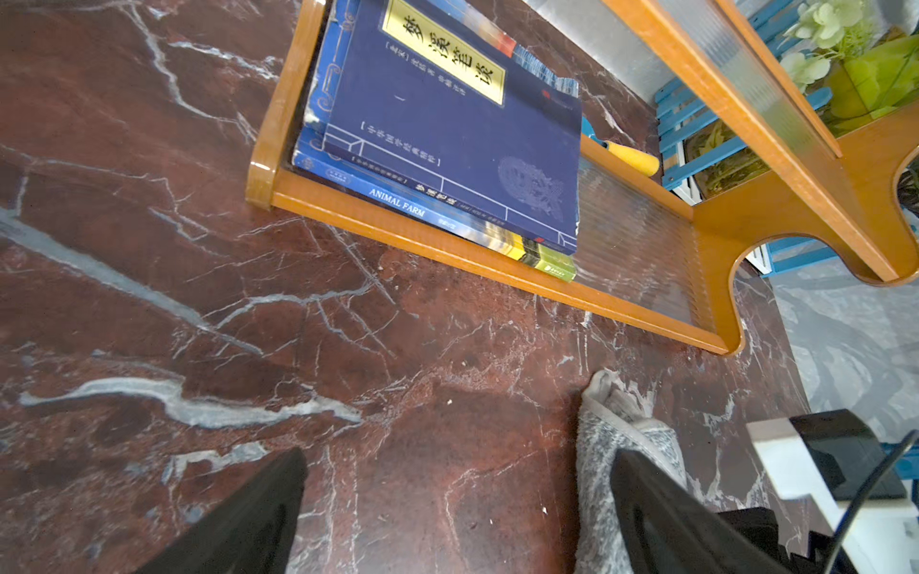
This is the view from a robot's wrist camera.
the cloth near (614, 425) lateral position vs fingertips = Right by 4 in
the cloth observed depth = 9 in
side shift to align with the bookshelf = Right by 10 in
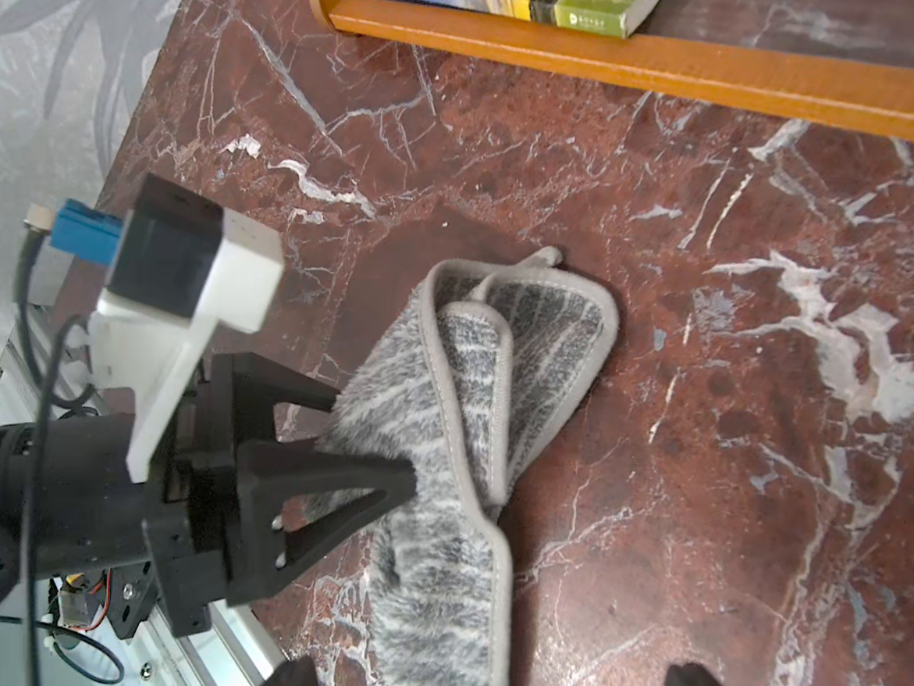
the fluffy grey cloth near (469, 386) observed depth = 8 in
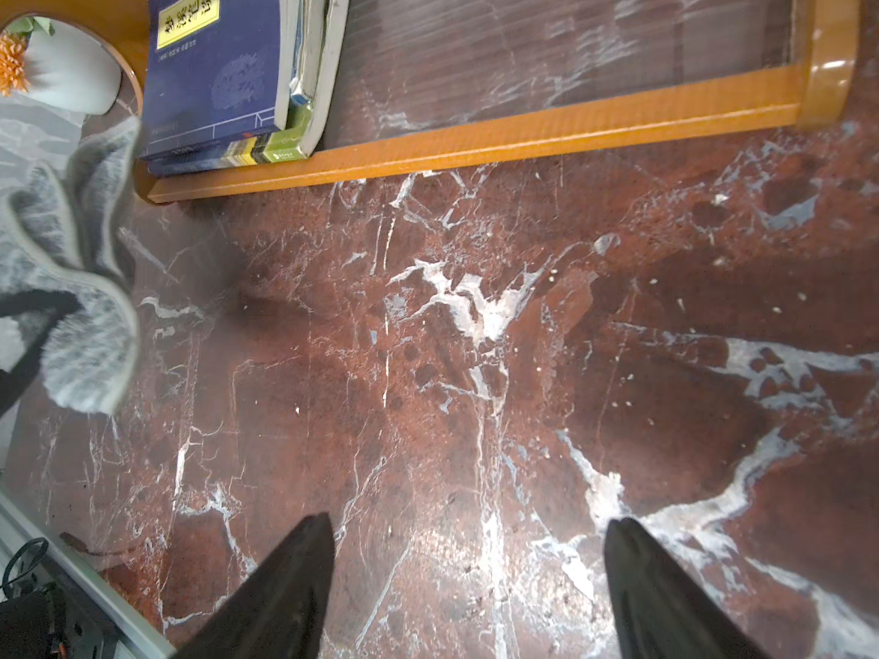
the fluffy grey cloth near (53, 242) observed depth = 9 in
